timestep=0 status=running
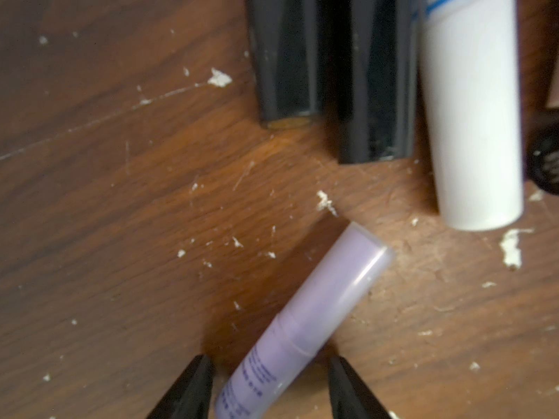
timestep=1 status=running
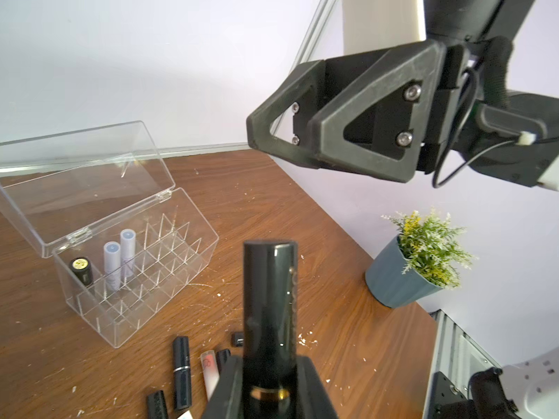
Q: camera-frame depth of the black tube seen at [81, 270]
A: around 238 mm
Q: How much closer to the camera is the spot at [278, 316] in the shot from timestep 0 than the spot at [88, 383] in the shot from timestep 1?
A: 156 mm
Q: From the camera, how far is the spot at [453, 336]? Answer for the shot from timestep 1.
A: around 589 mm
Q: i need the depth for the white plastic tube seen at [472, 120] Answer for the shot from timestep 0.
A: around 67 mm
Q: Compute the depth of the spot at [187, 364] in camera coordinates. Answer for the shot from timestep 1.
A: around 275 mm
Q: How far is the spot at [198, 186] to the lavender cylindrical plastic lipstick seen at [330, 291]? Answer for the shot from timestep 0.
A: around 54 mm
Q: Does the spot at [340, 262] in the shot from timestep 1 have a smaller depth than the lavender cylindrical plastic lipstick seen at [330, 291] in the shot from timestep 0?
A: no
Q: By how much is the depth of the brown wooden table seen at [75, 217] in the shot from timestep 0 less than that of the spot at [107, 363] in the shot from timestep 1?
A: 171 mm
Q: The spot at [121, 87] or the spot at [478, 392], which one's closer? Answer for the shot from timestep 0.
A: the spot at [121, 87]
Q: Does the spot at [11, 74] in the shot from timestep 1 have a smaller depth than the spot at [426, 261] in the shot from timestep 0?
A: no
